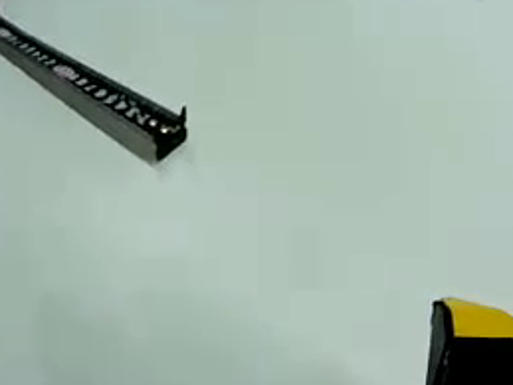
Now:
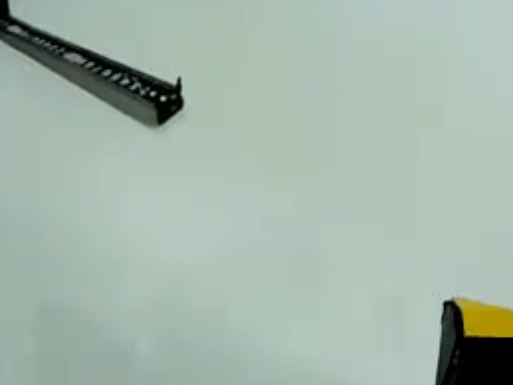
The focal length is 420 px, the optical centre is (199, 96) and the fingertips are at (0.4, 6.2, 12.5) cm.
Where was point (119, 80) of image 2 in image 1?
[115, 103]
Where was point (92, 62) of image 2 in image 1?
[85, 79]
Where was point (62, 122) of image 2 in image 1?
[48, 147]
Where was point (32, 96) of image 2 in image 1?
[18, 110]
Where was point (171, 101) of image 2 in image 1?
[173, 134]
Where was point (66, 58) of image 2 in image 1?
[56, 72]
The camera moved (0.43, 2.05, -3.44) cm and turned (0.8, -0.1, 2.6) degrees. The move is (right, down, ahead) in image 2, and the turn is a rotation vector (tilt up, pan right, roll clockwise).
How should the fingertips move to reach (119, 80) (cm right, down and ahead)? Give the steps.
Match in image 1: (115, 103)
Lens distortion: small
Corrected for the turn = (115, 103) rotated by (-0.8, 0.1, -2.6) degrees = (116, 113)
Parallax in y = 113 - 80 = 33 px
Pixels from centre = 113 - 96 = 17 px
Depth = (focal length · move down - pixels from centre · move ahead) / parallax = (420 · 2.05 - 17 · (-3.44)) / 33 = (861 - (-58.48)) / 33 = 919.48 / 33 = 27.9 cm
Right of the camera = (x - centre x) · depth / focal length = (119 - 199) · 27.9 / 420 = -5.3 cm
Down from the camera = (y - centre y) · depth / focal length = (80 - 96) · 27.9 / 420 = -1.1 cm
From the fingertips = (right, down, depth) - fingertips = (-5.3, -1.1, 27.9) - (0.4, 6.2, 12.5) = (-5.7, -7.3, 15.4) cm
Between the fingers? no
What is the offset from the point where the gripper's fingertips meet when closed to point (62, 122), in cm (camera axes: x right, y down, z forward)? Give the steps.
Match in image 1: (48, 147)
Lens distortion: small
Corrected for the turn = (48, 147) rotated by (-0.8, 0.1, -2.6) degrees = (51, 160)
Parallax in y = 160 - 122 = 38 px
Pixels from centre = 160 - 96 = 64 px
Depth = (focal length · move down - pixels from centre · move ahead) / parallax = (420 · 2.05 - 64 · (-3.44)) / 38 = (861 - (-220.16)) / 38 = 1081.16 / 38 = 28.5 cm
Right of the camera ≈ -9.7 cm
Down from the camera ≈ 1.8 cm
From the fingertips = (right, down, depth) - fingertips = (-9.7, 1.8, 28.5) - (0.4, 6.2, 12.5) = (-10.1, -4.4, 16.0) cm
Between the fingers? no
